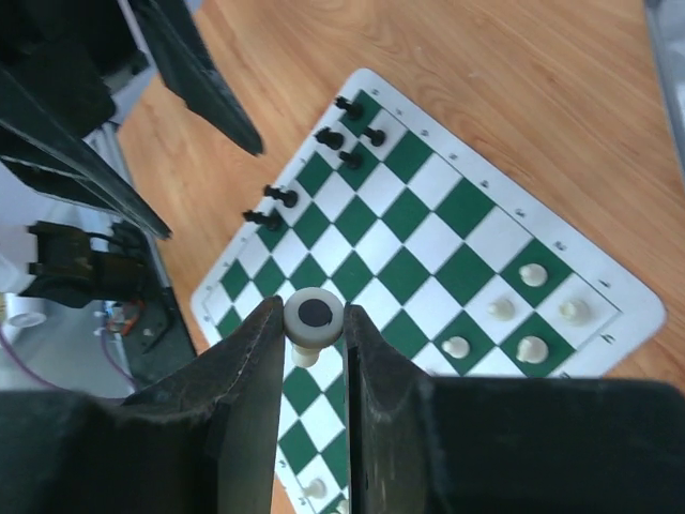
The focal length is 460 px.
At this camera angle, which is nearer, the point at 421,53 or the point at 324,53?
the point at 421,53

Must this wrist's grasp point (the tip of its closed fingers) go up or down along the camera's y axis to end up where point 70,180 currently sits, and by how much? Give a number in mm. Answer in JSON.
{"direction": "up", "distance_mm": 53}

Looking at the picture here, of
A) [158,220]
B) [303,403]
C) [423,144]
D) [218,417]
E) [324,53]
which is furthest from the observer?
[324,53]

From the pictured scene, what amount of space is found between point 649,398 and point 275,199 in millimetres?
439

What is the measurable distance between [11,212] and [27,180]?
0.721 metres

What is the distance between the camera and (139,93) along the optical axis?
707 mm

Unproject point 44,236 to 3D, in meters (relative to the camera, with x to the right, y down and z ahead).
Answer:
(-0.331, -0.023, 0.499)

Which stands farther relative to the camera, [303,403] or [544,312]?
[303,403]

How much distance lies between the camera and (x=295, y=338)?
0.135 meters

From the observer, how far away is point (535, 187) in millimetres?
339

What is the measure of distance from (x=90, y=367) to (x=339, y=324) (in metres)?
0.649

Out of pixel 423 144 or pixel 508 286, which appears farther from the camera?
pixel 423 144

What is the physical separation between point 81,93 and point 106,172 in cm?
6.1

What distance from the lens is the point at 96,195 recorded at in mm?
210

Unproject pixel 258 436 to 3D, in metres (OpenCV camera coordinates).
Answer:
(-0.018, 0.038, 0.098)

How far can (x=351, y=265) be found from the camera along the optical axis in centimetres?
42.1

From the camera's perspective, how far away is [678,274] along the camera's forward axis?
0.283 metres

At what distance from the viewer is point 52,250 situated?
0.498 m

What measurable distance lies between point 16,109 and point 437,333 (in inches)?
11.86

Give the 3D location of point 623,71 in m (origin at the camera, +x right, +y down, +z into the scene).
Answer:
(0.194, -0.128, 0.317)

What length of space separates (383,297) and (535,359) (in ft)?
0.431

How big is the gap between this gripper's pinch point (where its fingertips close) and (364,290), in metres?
0.262

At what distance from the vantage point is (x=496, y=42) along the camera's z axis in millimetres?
374

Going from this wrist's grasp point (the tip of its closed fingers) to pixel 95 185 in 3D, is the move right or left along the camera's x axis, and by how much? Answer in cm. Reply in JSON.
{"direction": "left", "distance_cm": 10.3}

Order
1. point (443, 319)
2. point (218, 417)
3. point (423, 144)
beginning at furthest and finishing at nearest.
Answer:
1. point (423, 144)
2. point (443, 319)
3. point (218, 417)

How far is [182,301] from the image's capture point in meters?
0.559

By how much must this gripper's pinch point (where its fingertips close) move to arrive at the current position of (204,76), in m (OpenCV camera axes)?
(-0.052, -0.097, 0.052)
